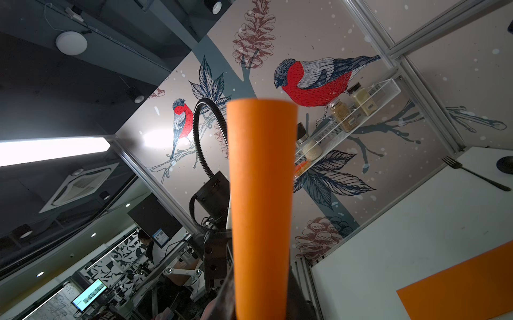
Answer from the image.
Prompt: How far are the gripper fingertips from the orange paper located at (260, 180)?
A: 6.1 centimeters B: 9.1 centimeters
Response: A: 6.1 centimeters

